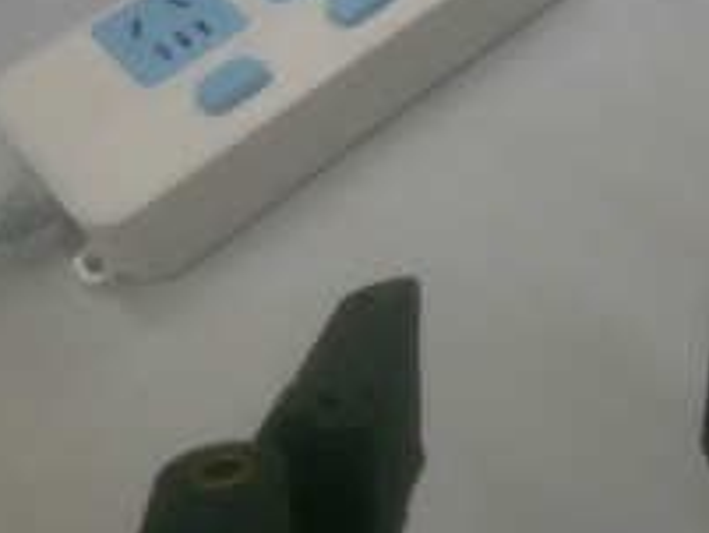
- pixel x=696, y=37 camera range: 8.7 inches
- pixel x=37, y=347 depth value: 8.5 inches
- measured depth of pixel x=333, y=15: 8.3 inches
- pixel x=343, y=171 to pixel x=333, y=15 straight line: 1.6 inches
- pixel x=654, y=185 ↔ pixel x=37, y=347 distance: 6.6 inches
